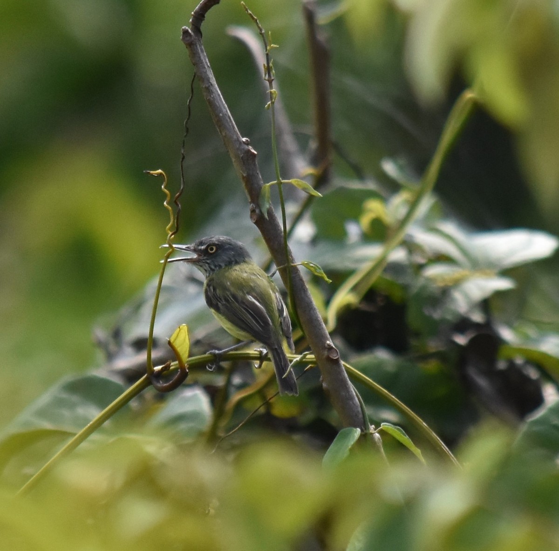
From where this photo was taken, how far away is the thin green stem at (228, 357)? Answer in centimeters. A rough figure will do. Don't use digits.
Fifty-eight centimetres.

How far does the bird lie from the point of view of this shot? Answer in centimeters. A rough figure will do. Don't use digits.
Seventy-three centimetres.

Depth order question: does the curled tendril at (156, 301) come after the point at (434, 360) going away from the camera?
No.

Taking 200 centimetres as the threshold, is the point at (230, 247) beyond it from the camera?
No.

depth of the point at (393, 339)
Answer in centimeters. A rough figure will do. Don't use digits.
Eighty-eight centimetres.

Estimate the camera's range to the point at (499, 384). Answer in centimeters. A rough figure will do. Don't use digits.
Eighty-one centimetres.

